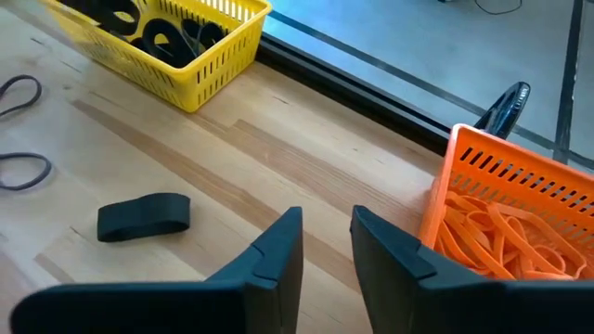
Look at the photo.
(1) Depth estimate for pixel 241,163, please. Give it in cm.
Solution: Around 23.1 cm.
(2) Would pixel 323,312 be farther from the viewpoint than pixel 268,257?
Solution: Yes.
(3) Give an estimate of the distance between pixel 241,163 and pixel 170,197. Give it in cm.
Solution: Around 6.1 cm.
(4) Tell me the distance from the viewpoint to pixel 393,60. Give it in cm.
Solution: Close to 176.6 cm.
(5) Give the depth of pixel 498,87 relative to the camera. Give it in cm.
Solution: Around 176.7 cm.
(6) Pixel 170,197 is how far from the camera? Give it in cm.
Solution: Roughly 18.7 cm from the viewpoint.
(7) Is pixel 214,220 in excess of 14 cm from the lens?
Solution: Yes.
